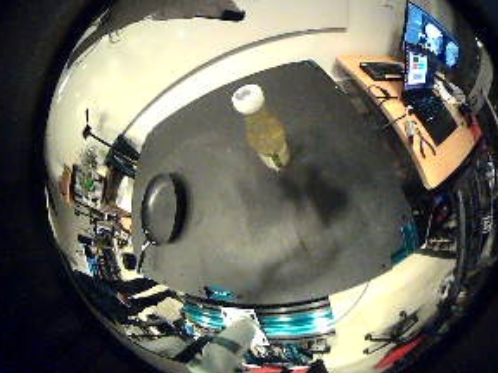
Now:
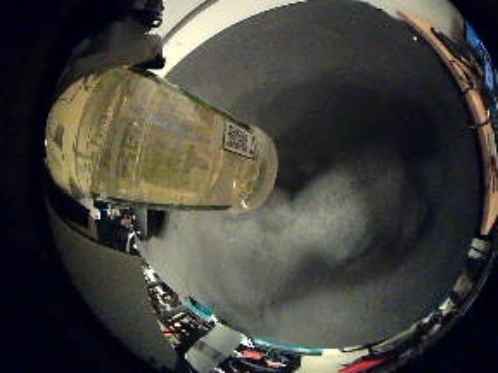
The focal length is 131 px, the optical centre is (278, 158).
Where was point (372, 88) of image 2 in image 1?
[304, 127]
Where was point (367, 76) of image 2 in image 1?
[302, 122]
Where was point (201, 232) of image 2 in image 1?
[221, 217]
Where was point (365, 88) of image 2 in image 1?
[300, 128]
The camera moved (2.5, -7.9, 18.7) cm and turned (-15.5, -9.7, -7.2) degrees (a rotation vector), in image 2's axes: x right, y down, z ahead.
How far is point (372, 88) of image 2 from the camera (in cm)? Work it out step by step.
In image 1: (304, 127)
Lens distortion: too large to triangulate
Depth by eye ≈ 14.5 cm
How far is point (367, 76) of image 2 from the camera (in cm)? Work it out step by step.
In image 1: (302, 122)
Lens distortion: too large to triangulate
Depth by eye ≈ 15.0 cm
